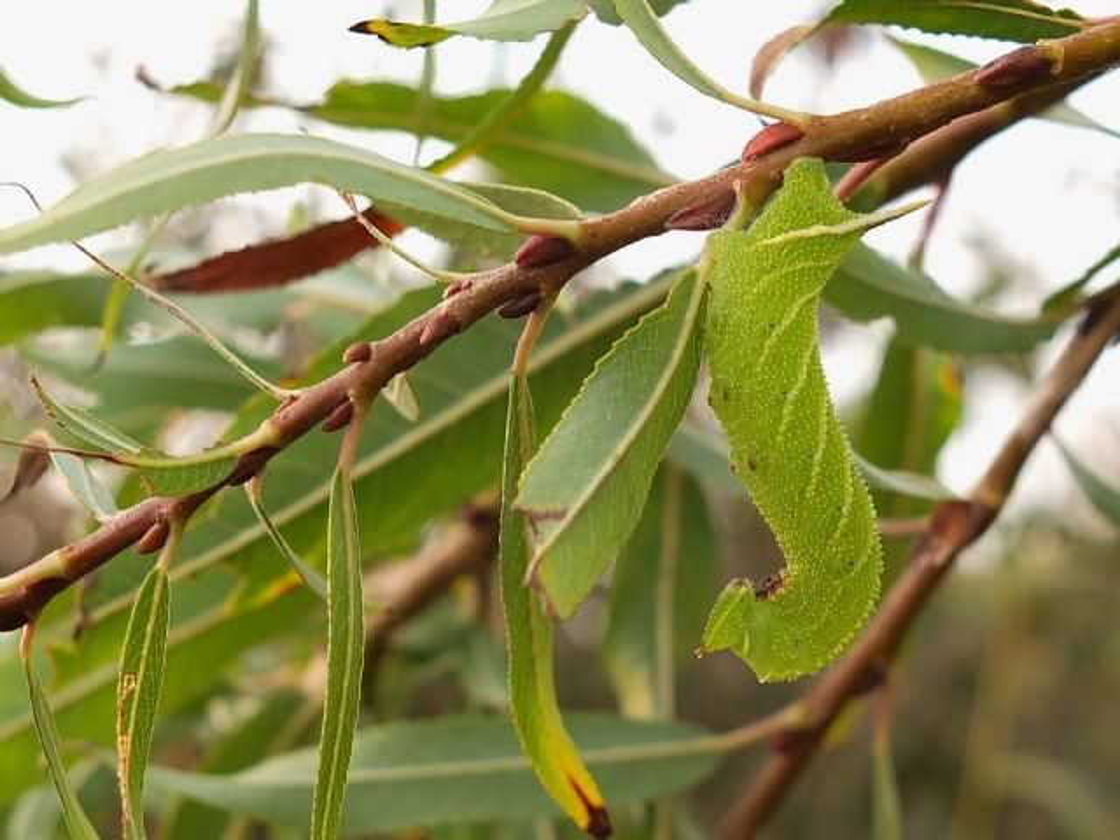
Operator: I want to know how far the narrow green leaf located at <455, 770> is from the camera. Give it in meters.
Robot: 0.351
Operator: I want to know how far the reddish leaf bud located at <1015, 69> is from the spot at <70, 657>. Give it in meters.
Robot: 0.170
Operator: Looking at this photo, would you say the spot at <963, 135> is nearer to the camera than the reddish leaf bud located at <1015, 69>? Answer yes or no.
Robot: no
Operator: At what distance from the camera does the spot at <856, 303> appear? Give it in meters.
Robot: 0.315
